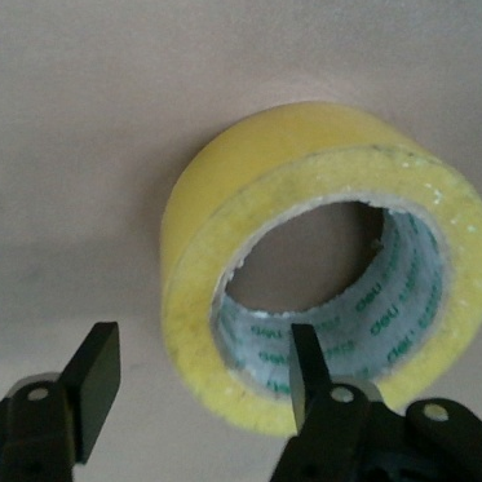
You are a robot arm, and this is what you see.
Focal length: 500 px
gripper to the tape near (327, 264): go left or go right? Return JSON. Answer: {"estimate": "right"}
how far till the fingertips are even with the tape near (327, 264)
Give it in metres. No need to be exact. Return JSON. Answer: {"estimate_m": 0.05}
